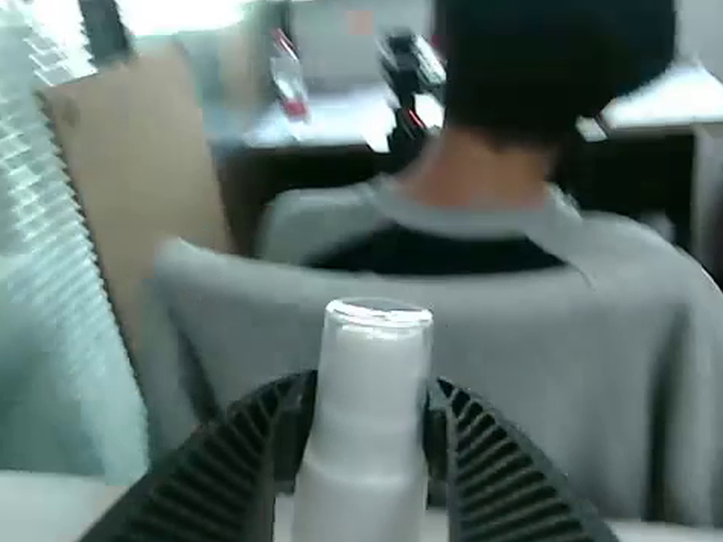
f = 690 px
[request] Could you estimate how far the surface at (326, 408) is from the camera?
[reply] 12.5 cm
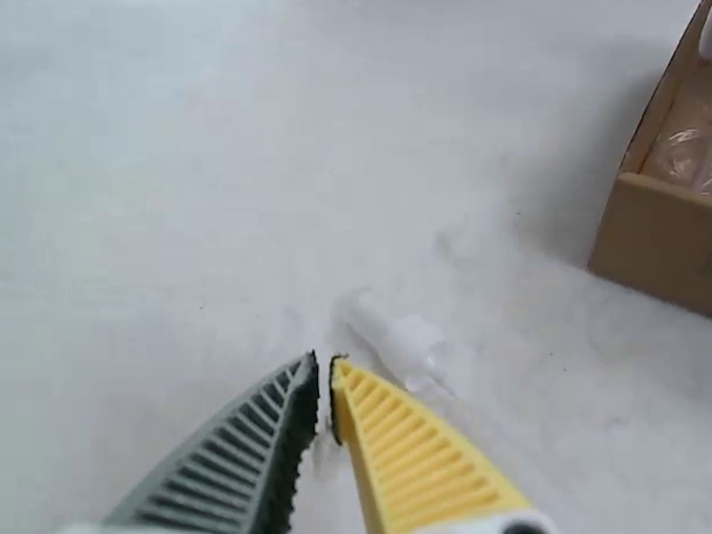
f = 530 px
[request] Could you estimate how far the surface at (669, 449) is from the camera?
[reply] 16.5 cm
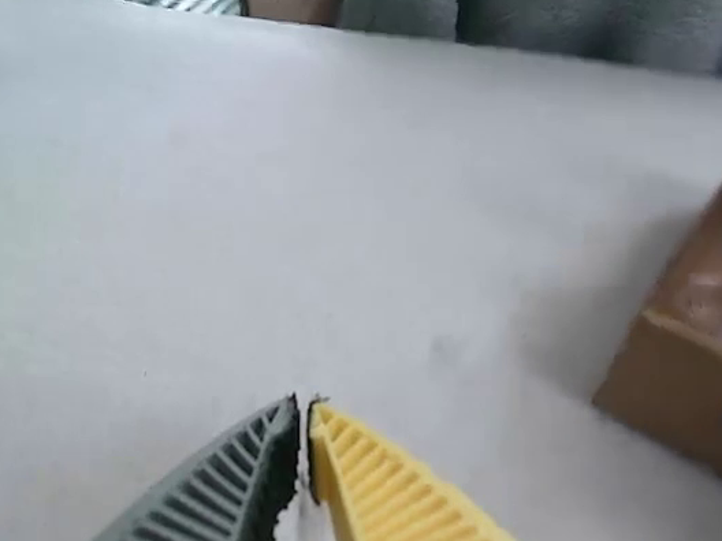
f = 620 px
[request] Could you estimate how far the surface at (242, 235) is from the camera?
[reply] 25.5 cm
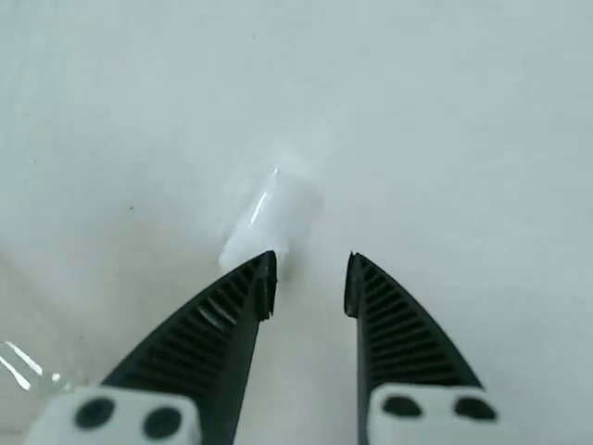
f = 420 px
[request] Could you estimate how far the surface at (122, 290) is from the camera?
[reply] 18.2 cm
